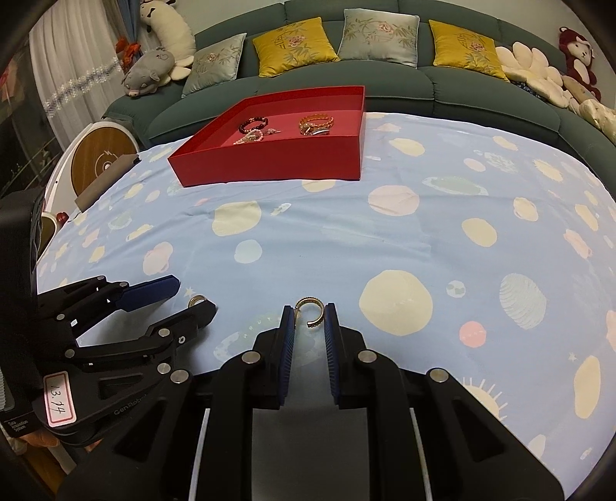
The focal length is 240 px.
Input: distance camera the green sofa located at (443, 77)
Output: Around 0.644 m
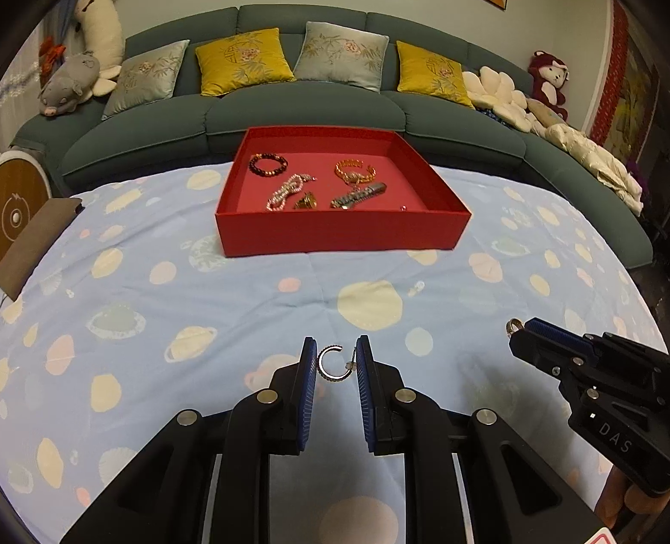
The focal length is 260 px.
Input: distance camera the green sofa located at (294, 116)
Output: Around 0.756 m
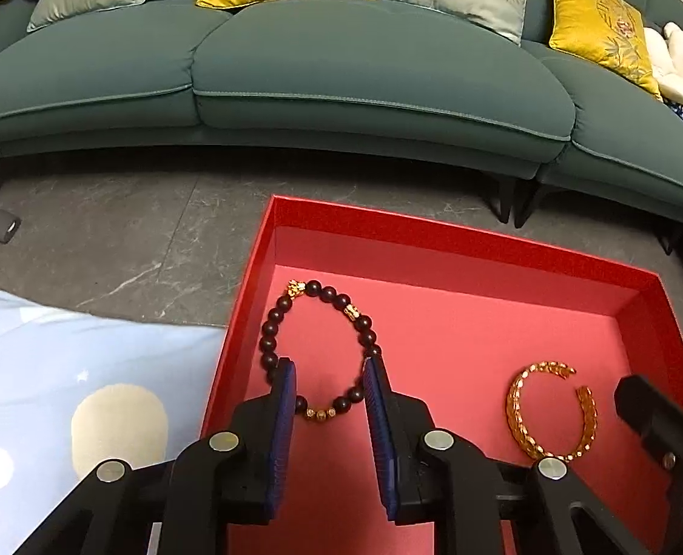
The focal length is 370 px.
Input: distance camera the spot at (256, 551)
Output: Around 0.118 m
